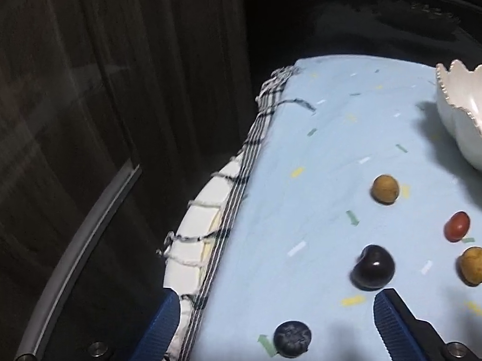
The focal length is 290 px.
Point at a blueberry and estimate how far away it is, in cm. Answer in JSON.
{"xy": [292, 338], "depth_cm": 14.9}
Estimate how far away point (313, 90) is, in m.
0.343
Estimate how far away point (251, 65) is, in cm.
61.3
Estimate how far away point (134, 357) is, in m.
0.067
